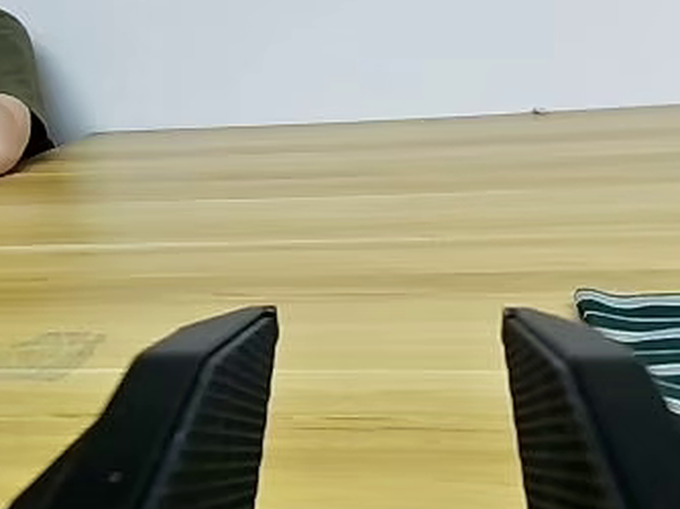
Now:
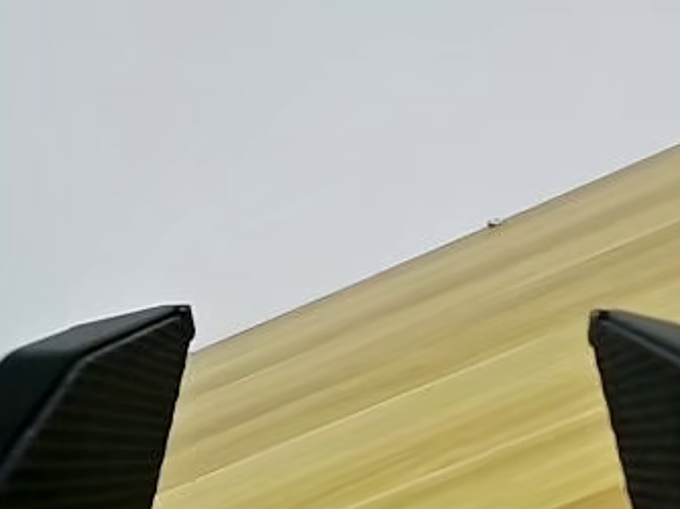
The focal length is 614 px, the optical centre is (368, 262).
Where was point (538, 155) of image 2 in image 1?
[604, 57]
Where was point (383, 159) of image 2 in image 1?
[467, 8]
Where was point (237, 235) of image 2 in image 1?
[313, 29]
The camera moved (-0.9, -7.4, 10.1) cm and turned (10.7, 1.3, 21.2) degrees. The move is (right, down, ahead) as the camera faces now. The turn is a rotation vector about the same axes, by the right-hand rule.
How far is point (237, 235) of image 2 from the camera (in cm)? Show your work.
In image 1: (313, 29)
Lens distortion: small
Corrected for the turn = (313, 29) rotated by (-10.7, -1.3, -21.2) degrees = (245, 186)
Parallax in y = 186 - 235 = -49 px
Pixels from centre = 186 - 262 = -76 px
Depth = (focal length × move down - pixels from centre × move ahead) / parallax = (614 × (-7.4) - (-76) × 10.1) / (-49) = (-4543.6 - (-767.6)) / (-49) = -3776 / (-49) = 77.1 cm
